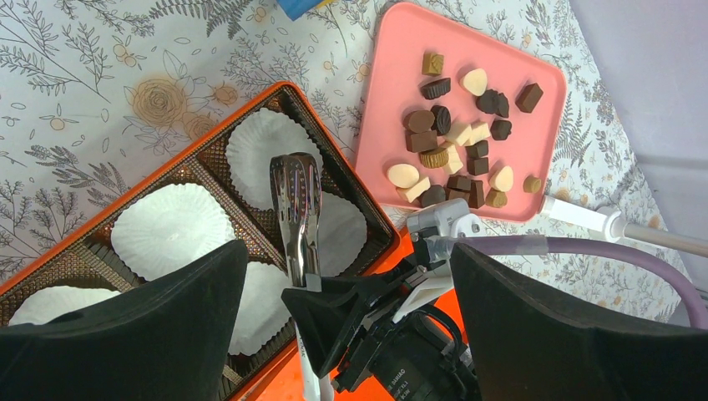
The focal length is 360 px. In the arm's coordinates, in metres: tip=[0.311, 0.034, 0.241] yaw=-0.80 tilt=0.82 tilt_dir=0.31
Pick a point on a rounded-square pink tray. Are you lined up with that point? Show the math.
Rounded-square pink tray: pixel (417, 31)
Spot straight below the gripper: (254, 190)
Offset right in the image ≈ 0.187 m
Offset up in the image ≈ 0.171 m
Image right, in the arm's axes = (cos(yaw), sin(yaw)) = (cos(-0.80), sin(-0.80)) = (0.697, -0.717)
Image up, in the arm's axes = (-sin(yaw), cos(yaw)) = (0.717, 0.697)
Move = offset right × image right + offset up × image up = 0.187 × (0.697, -0.717) + 0.171 × (0.717, 0.697) = (0.253, -0.015) m
Target = tip + move = (0.311, 0.034) + (0.253, -0.015) = (0.564, 0.019) m
Distance to move = √(0.253² + (-0.015)²) = 0.253 m
Lined up (within 0.02 m)? 0.253 ≥ 0.02, so no
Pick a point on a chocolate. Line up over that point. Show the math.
Chocolate: pixel (438, 88)
Spot straight below the gripper: (254, 190)
Offset right in the image ≈ 0.209 m
Offset up in the image ≈ 0.109 m
Image right, in the arm's axes = (cos(yaw), sin(yaw)) = (cos(-0.80), sin(-0.80)) = (0.697, -0.717)
Image up, in the arm's axes = (-sin(yaw), cos(yaw)) = (0.717, 0.697)
Move = offset right × image right + offset up × image up = 0.209 × (0.697, -0.717) + 0.109 × (0.717, 0.697) = (0.224, -0.074) m
Target = tip + move = (0.311, 0.034) + (0.224, -0.074) = (0.535, -0.040) m
Distance to move = √(0.224² + (-0.074)²) = 0.236 m
Lined up before the move (within 0.02 m)? 0.236 ≥ 0.02, so no
